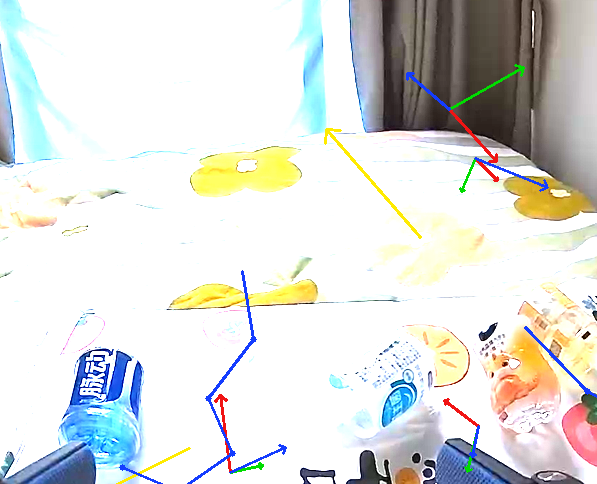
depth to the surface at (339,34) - 159.9 centimeters
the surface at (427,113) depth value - 161.6 centimeters
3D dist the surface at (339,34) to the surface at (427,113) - 37.0 centimeters
